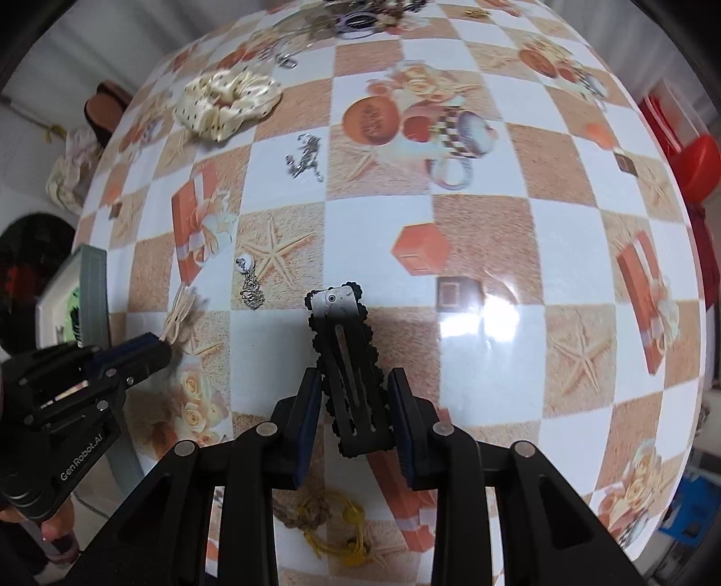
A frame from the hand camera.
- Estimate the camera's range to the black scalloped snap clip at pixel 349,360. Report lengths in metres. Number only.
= 0.122
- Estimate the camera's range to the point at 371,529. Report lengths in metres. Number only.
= 0.136
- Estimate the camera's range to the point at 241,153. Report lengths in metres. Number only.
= 0.184
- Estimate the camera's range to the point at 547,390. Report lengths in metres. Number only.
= 0.126
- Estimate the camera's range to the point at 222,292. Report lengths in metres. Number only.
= 0.172
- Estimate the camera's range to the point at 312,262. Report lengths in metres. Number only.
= 0.161
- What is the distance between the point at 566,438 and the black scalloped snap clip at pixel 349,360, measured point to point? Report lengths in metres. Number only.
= 0.145
